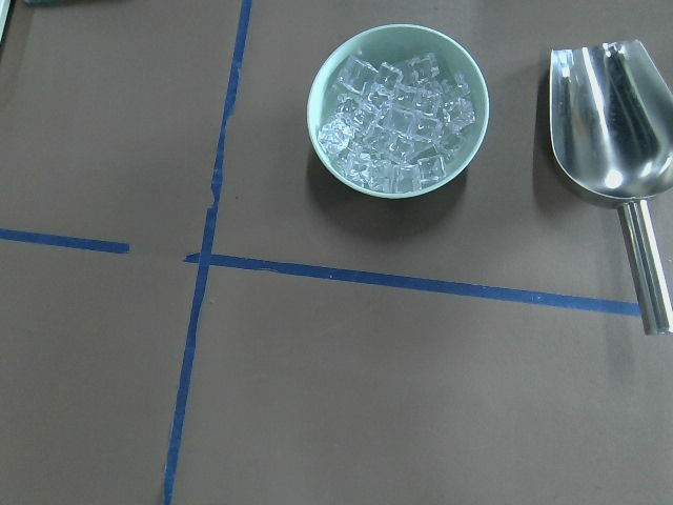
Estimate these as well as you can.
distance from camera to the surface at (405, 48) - 39.0 cm.
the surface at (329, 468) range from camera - 39.9 cm.
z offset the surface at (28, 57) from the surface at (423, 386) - 7.7 cm.
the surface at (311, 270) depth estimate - 41.9 cm.
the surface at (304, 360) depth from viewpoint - 41.1 cm.
